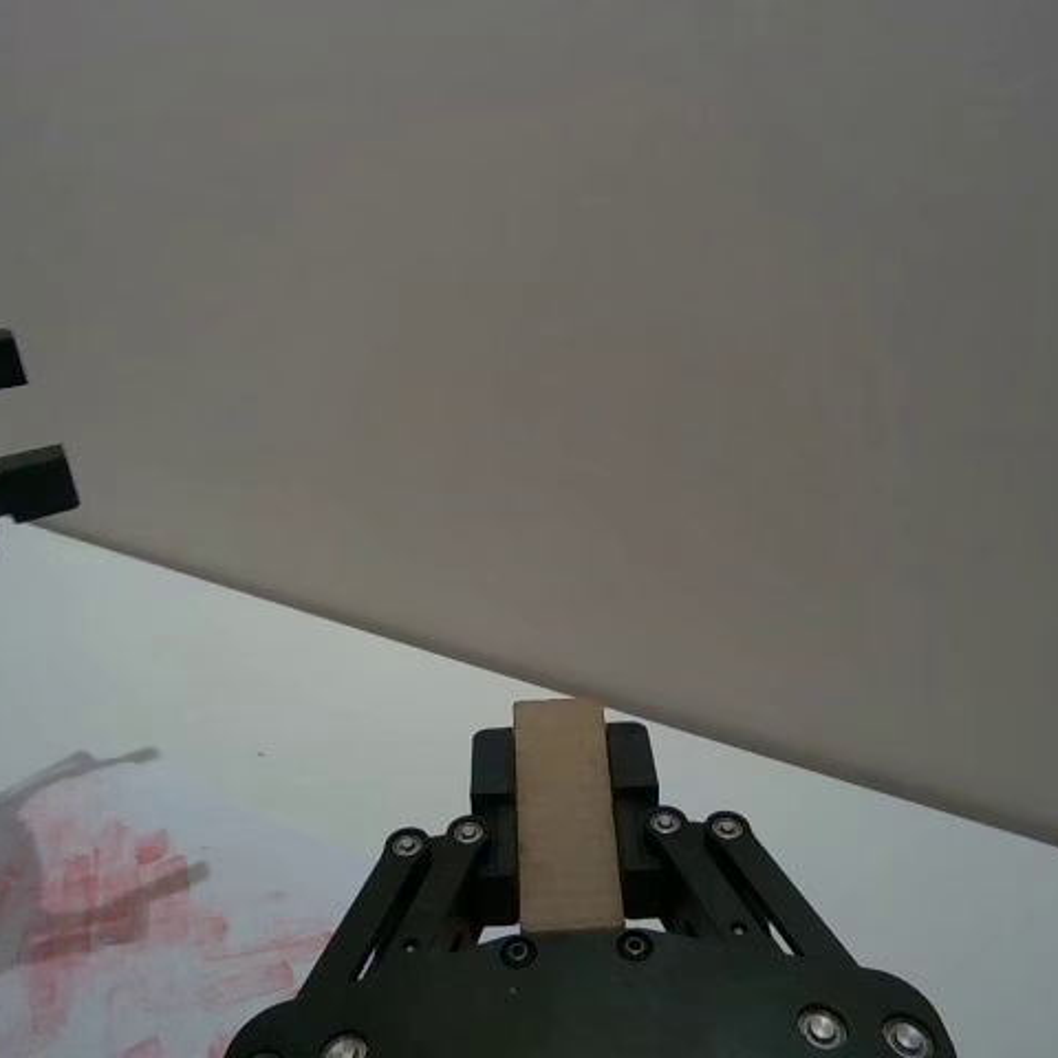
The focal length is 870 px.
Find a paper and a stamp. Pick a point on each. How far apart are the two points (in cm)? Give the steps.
Paper: at (80, 937), depth ≈ 32.2 cm
Stamp: at (563, 840), depth ≈ 14.5 cm
Difference across the image ≈ 20.3 cm
Depth difference = 32.2 − 14.5 = 17.7 cm
Straight-line distance = √(difference across the image² + depth difference²) = √(20.3² + 17.7²) = 26.9 cm
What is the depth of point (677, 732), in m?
0.424
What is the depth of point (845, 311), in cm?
32.2
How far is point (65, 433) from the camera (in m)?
0.594
